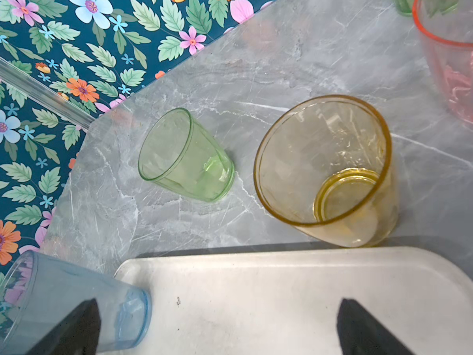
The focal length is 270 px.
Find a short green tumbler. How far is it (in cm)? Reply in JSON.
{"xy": [184, 161], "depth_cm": 26.3}
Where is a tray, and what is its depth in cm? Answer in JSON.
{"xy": [239, 342], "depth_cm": 23.1}
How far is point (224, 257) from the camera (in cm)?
26.7
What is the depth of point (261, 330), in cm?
22.4
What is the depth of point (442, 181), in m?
0.191
